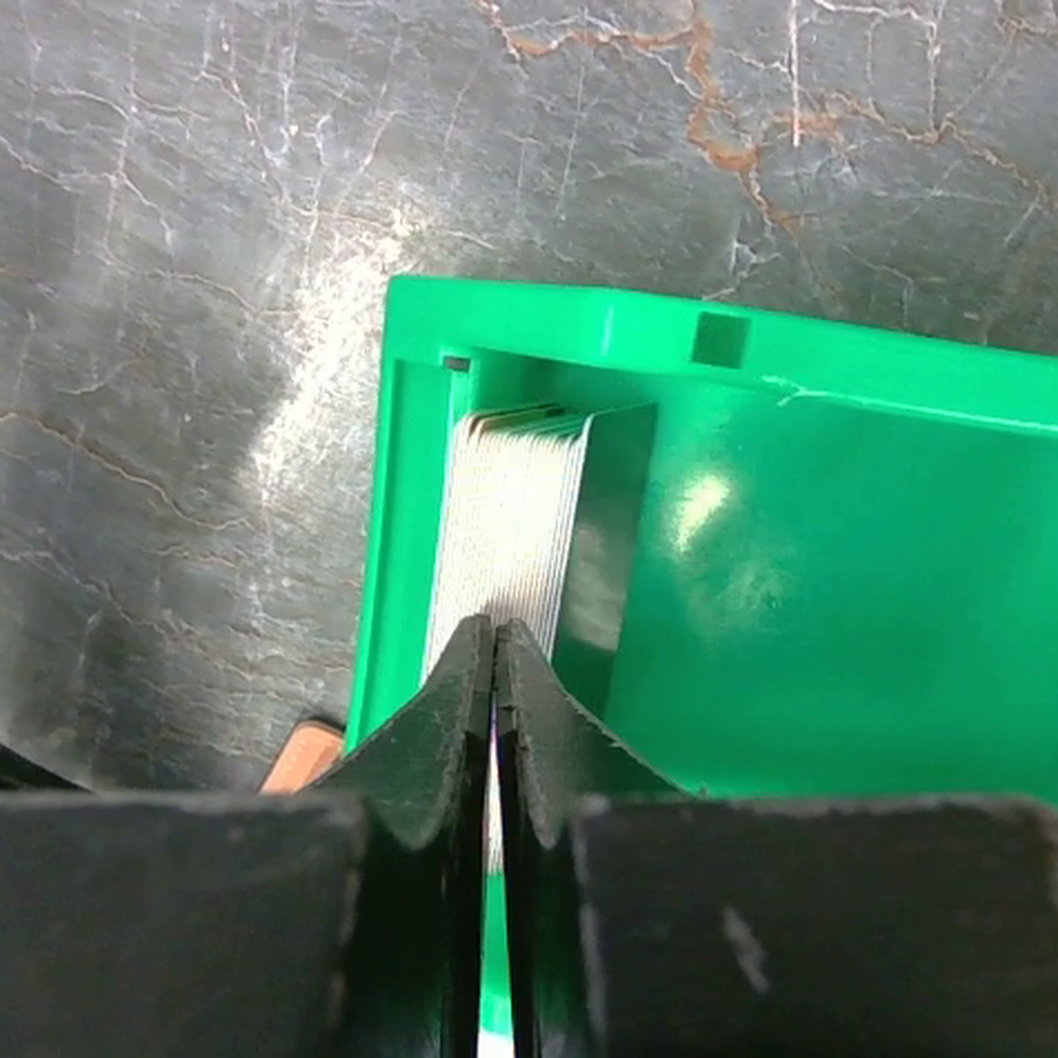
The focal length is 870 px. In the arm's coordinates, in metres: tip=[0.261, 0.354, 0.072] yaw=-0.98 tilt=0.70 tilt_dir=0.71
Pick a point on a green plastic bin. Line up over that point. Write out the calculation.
Green plastic bin: pixel (930, 556)
Where the gripper would land: (516, 563)
Gap right in the picture ≈ 0.094 m
Gap up in the picture ≈ 0.003 m
Picture right, in the arm's axes = (cos(yaw), sin(yaw)) = (cos(-0.98), sin(-0.98)) = (0.557, -0.830)
Picture up, in the arm's axes = (-sin(yaw), cos(yaw)) = (0.830, 0.557)
Move = gap right * picture right + gap up * picture up = 0.094 * (0.557, -0.830) + 0.003 * (0.830, 0.557) = (0.055, -0.076) m
Goal = tip + move = (0.261, 0.354) + (0.055, -0.076) = (0.316, 0.278) m
Length of the move = sqrt(0.055^2 + (-0.076)^2) = 0.094 m
Lined up already (within 0.02 m)? 0.094 >= 0.02, so no
